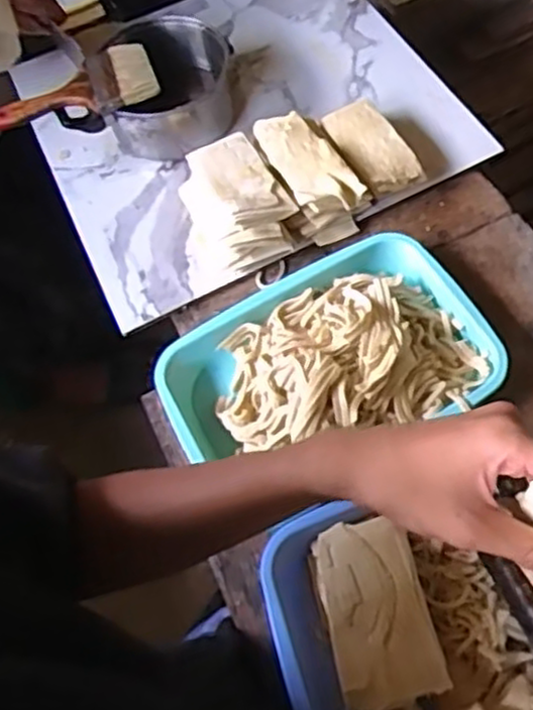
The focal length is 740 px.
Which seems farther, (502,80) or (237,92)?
(502,80)

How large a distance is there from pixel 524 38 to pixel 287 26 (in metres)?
0.664

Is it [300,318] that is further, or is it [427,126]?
[427,126]

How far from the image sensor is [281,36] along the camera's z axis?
99.8 centimetres

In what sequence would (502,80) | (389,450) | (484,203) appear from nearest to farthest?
(389,450) → (484,203) → (502,80)

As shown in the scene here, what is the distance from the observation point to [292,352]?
0.709 metres

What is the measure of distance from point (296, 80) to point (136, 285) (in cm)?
35.1

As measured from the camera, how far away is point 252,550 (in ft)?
2.323

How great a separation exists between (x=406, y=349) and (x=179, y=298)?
26.5cm

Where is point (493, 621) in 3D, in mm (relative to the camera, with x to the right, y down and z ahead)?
(188, 219, 615)

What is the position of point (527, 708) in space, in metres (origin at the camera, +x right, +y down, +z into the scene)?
(0.201, 0.270, 0.575)

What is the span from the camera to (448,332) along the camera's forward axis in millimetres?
747

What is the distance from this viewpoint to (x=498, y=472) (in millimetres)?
365

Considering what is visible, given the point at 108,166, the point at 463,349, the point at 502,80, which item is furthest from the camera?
the point at 502,80

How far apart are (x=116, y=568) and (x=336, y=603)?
7.76 inches

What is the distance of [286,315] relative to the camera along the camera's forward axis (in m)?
0.765

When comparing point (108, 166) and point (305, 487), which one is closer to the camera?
point (305, 487)

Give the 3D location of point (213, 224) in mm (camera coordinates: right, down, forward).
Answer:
(-60, -153, 863)

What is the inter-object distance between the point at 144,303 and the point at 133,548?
409 mm

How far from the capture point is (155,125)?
0.861 metres

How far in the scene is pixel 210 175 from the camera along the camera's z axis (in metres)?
0.847

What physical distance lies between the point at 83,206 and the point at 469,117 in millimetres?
477

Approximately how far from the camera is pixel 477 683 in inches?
23.95
